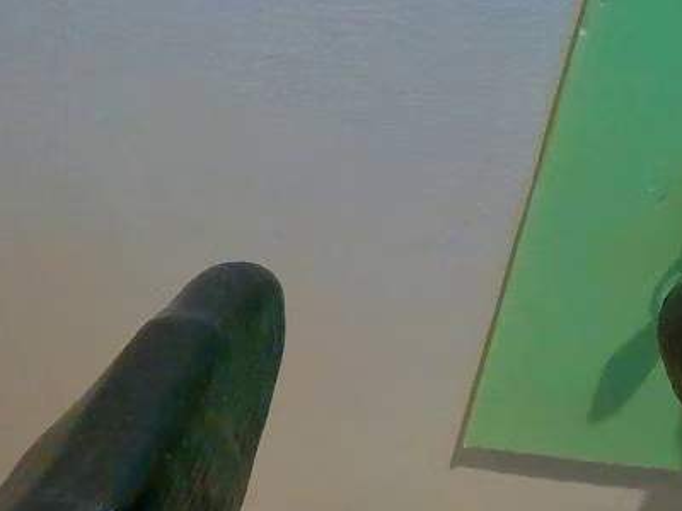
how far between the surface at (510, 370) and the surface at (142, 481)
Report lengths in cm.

The straight-line distance between the surface at (510, 370) and the surface at (142, 481) is 33.7 centimeters.

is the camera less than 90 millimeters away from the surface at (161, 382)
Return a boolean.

true

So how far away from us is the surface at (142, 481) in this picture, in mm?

The estimated depth of the surface at (142, 481) from the camera is 61 millimeters.

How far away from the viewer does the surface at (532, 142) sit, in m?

The estimated depth of the surface at (532, 142) from the camera is 0.270 meters.

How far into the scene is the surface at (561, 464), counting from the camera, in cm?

Along the camera's viewing axis, the surface at (561, 464) is 46.4 centimeters out.

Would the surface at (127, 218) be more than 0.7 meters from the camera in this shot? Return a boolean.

false

